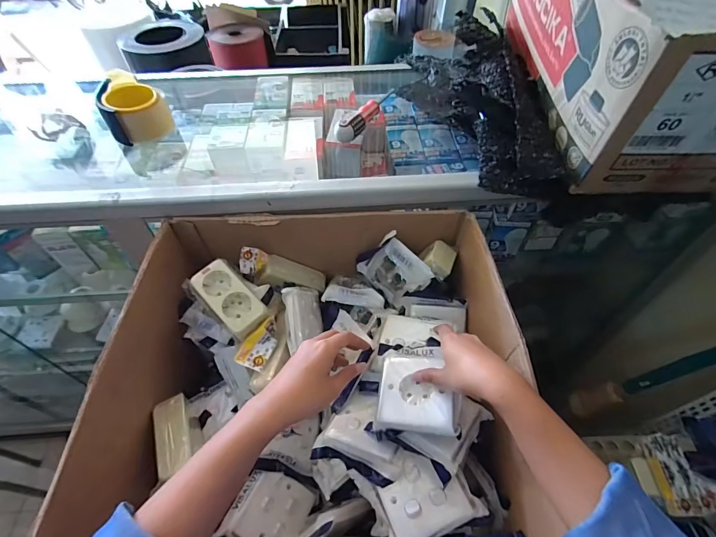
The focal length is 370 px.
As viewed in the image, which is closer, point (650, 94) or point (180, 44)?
point (650, 94)

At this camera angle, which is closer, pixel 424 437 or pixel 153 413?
pixel 424 437

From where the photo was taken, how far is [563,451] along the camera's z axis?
0.300 m

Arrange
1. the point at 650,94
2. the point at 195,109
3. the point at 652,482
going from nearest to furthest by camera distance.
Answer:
the point at 650,94
the point at 652,482
the point at 195,109

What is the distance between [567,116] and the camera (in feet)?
1.607

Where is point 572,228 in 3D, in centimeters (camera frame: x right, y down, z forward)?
(41.3, -7.7, 70.8)

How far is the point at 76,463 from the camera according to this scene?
0.357 meters

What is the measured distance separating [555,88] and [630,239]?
0.445 metres

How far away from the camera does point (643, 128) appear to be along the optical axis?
0.409 m

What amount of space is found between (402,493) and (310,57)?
206.9 centimetres

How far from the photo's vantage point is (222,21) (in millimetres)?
1569

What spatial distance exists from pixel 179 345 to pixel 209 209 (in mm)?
215

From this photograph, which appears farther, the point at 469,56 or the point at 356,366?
the point at 469,56

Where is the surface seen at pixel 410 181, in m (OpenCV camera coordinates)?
(0.079, -0.131, 0.553)

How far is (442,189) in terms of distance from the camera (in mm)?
548

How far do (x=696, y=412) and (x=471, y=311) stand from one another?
19.80 inches

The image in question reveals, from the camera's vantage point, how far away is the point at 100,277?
101.6 centimetres

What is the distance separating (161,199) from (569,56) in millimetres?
582

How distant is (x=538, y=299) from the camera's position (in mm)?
1114

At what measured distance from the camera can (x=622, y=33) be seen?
1.236 feet

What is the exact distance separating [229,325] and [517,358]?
14.10 inches

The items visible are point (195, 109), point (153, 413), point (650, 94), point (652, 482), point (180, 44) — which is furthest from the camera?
point (180, 44)

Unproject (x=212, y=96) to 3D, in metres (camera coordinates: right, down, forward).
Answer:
(-0.321, -0.379, 0.815)
